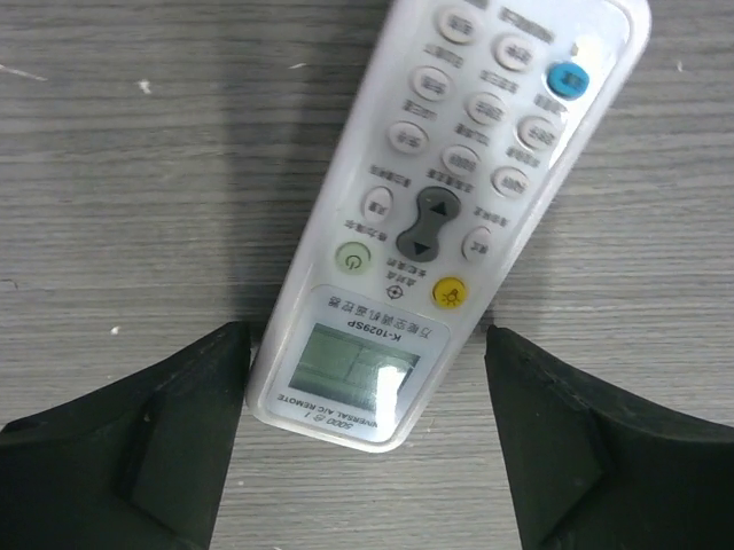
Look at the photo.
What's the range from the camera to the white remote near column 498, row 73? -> Its depth is about 9.8 cm.
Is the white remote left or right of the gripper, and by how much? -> For the white remote: 2.8 cm to the right.
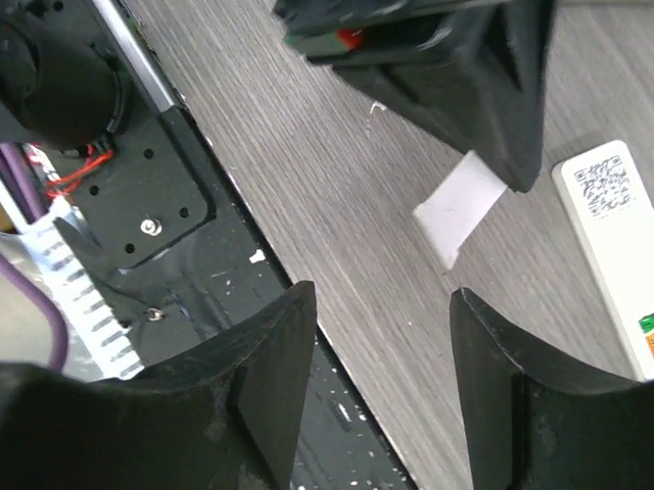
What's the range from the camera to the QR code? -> Its depth is about 22.6 cm.
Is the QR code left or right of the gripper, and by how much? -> For the QR code: 11.2 cm to the right.
